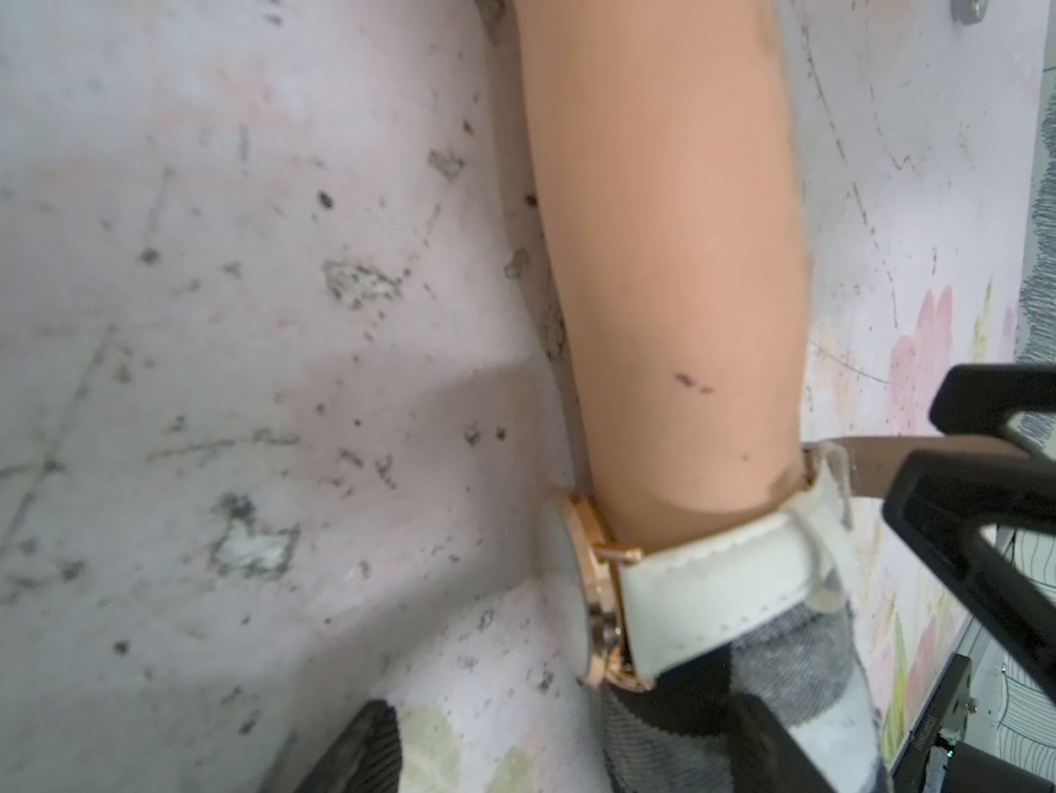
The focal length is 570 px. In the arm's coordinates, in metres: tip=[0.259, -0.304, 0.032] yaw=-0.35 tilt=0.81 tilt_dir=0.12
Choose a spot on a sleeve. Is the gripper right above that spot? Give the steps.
Sleeve: pixel (676, 760)
Spot straight below the gripper: (488, 678)
Offset right in the picture ≈ 0.019 m
Offset up in the picture ≈ -0.008 m
Picture right, in the arm's axes = (cos(yaw), sin(yaw)) = (cos(-0.35), sin(-0.35)) = (0.939, -0.343)
Picture up, in the arm's axes = (-sin(yaw), cos(yaw)) = (0.343, 0.939)
Move = offset right * picture right + offset up * picture up = 0.019 * (0.939, -0.343) + (-0.008) * (0.343, 0.939) = (0.015, -0.014) m
Goal = tip + move = (0.259, -0.304) + (0.015, -0.014) = (0.274, -0.318) m
Distance to move = sqrt(0.015^2 + (-0.014)^2) = 0.021 m
Lined up (within 0.02 m)? 0.021 >= 0.02, so no
